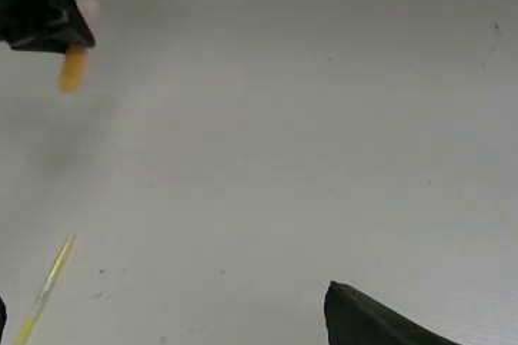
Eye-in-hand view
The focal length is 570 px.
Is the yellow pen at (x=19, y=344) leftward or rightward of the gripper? left
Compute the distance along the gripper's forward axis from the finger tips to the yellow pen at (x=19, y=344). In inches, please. approximately 7.4in
